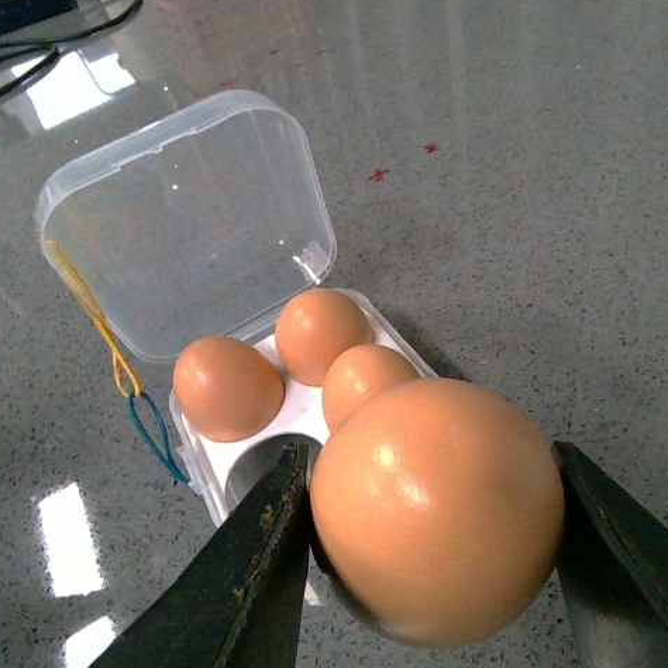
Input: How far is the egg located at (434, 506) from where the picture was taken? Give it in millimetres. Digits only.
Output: 78
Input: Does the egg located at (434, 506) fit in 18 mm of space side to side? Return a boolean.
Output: False
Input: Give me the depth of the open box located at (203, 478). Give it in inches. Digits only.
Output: 8.5
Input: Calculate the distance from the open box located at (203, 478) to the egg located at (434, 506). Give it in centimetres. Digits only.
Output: 15.9
